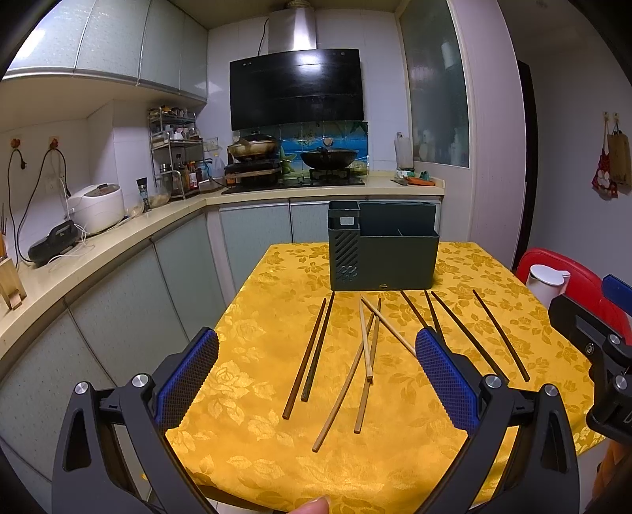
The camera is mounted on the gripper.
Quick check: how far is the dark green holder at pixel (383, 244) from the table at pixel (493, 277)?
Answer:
About 31.4 centimetres.
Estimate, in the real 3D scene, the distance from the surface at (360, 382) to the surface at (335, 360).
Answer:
About 5.0 centimetres.
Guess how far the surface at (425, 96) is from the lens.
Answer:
Its depth is about 105.8 centimetres.
